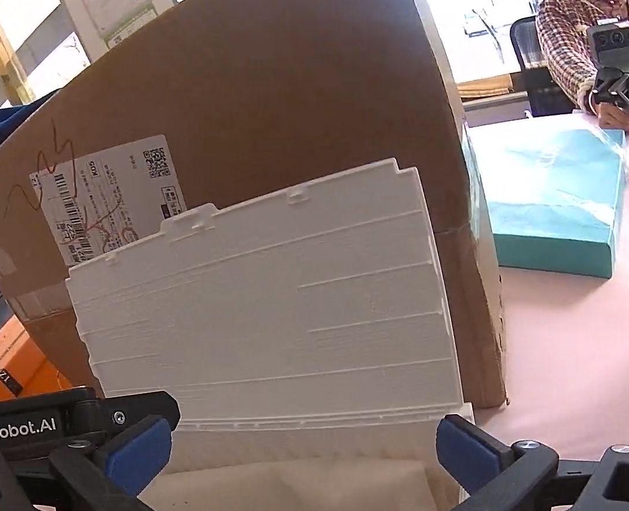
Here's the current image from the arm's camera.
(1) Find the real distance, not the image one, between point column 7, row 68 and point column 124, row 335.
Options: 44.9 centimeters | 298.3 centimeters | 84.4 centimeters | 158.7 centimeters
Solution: 298.3 centimeters
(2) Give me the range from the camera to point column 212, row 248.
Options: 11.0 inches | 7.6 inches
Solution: 7.6 inches
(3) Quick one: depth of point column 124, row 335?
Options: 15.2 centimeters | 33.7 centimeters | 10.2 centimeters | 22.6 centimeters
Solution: 22.6 centimeters
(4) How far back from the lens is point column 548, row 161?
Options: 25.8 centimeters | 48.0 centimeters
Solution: 48.0 centimeters
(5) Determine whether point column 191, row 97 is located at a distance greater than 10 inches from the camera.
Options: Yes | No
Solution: No
